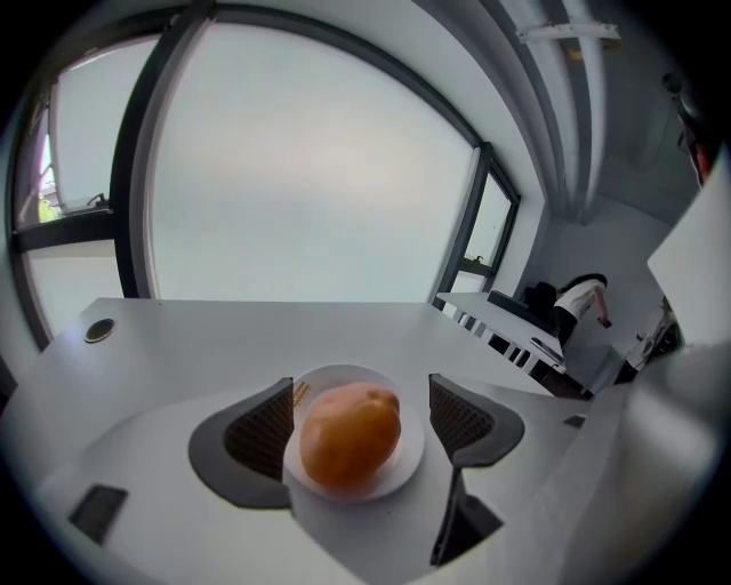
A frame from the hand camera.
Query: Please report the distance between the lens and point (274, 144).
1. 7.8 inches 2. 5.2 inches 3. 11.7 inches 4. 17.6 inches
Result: 4. 17.6 inches
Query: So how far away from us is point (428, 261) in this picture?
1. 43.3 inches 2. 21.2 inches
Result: 1. 43.3 inches
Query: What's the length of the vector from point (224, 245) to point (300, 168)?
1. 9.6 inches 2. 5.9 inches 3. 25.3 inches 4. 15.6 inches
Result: 4. 15.6 inches
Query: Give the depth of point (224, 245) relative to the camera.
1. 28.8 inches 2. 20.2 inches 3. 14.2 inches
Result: 2. 20.2 inches
